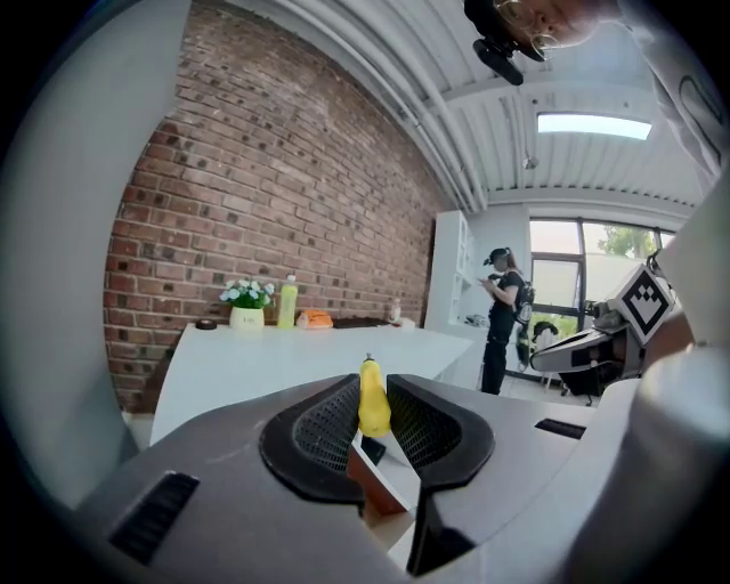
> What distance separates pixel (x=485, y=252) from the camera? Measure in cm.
That's 234.9 centimetres.
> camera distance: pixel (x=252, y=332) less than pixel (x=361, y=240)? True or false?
true
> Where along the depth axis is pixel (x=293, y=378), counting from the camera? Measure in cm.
31.8 centimetres or so.
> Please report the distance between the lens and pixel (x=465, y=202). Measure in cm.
Looks like 223.9 centimetres.
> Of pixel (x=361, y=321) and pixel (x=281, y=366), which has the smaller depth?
I'd say pixel (x=281, y=366).
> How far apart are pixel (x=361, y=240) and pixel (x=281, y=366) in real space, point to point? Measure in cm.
Somewhere around 84.4 centimetres.
